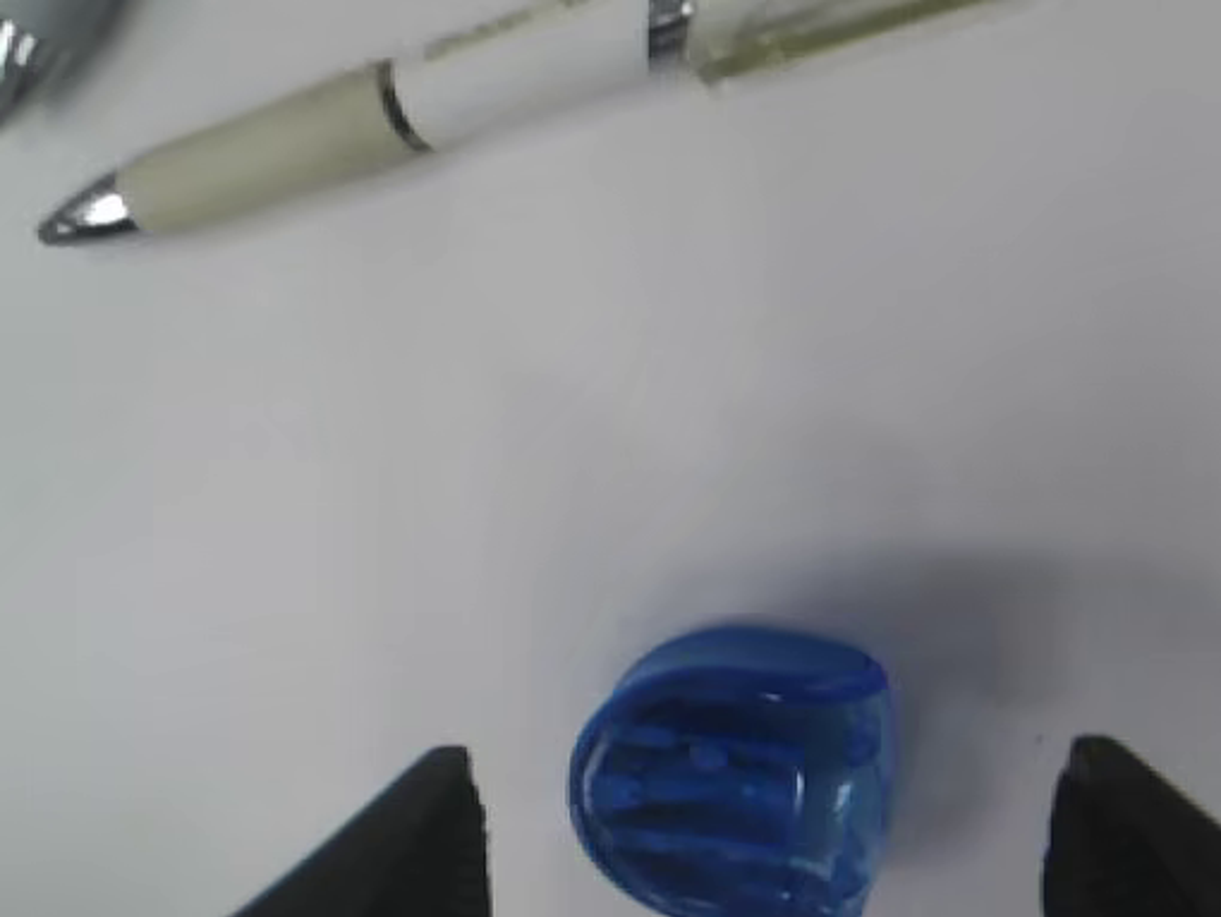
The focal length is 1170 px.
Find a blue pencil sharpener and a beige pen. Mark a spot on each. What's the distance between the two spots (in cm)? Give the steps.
Blue pencil sharpener: at (738, 786), depth ≈ 14.8 cm
Beige pen: at (408, 108), depth ≈ 14.6 cm
Gap across the image ≈ 9.4 cm
Depth gap = 14.8 - 14.6 = 0.2 cm
Total distance = √(gap across the image² + depth gap²) = √(9.4² + 0.2²) = 9.4 cm
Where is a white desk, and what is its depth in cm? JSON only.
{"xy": [1198, 360], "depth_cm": 14.5}
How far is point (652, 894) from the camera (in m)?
0.150
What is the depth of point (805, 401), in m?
0.153
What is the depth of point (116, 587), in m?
0.176
